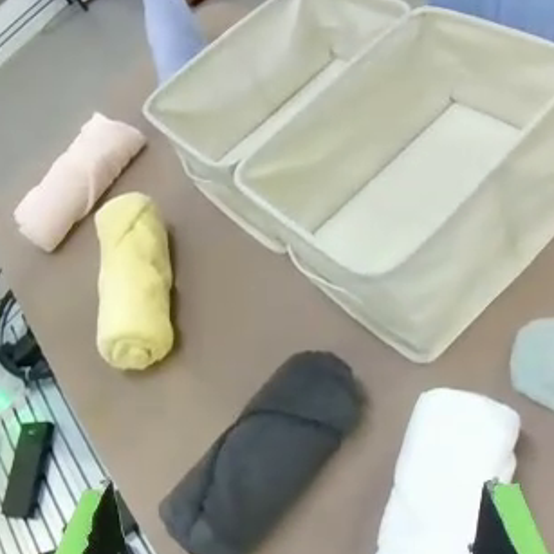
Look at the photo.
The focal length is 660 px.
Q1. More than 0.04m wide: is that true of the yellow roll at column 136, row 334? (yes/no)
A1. yes

